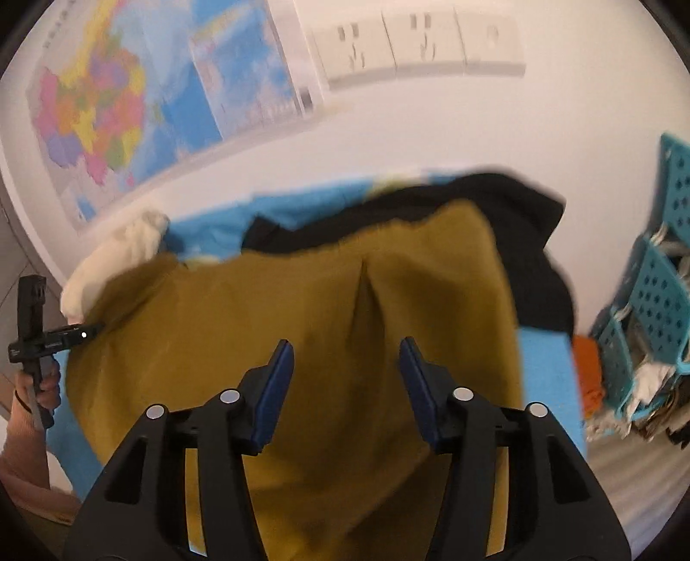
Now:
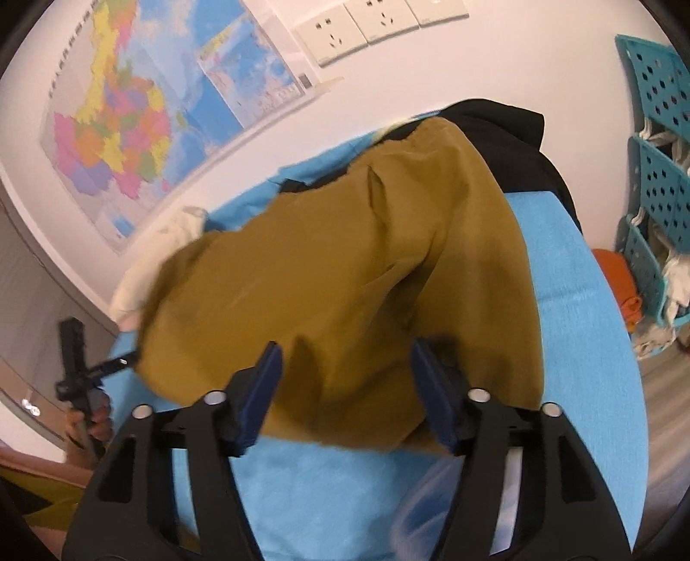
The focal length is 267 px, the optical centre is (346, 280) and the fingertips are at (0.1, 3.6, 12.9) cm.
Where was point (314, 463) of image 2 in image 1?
out of view
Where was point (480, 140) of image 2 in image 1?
[496, 241]
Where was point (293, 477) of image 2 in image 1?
out of view
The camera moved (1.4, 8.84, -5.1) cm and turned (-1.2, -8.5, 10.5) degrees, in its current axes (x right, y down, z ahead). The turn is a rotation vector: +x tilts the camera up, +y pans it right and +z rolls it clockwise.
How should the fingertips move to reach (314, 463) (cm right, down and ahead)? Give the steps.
Same point in image 1: out of view, so can't triangulate
Depth ≈ 13.9 cm
Right of the camera ≈ -2.0 cm
Down from the camera ≈ 11.6 cm
Offset = (right, down, depth) − fingertips = (-2.0, 11.6, 13.9) − (0.1, 3.6, 12.9) = (-2.1, 8.0, 1.0) cm
Between the fingers? no
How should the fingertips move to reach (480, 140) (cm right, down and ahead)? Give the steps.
Same point in image 1: (496, 241)
Lens distortion: too large to triangulate
Depth ≈ 23.4 cm
Right of the camera ≈ 14.6 cm
Down from the camera ≈ -15.3 cm
Offset = (right, down, depth) − fingertips = (14.6, -15.3, 23.4) − (0.1, 3.6, 12.9) = (14.5, -18.9, 10.5) cm
Between the fingers? no
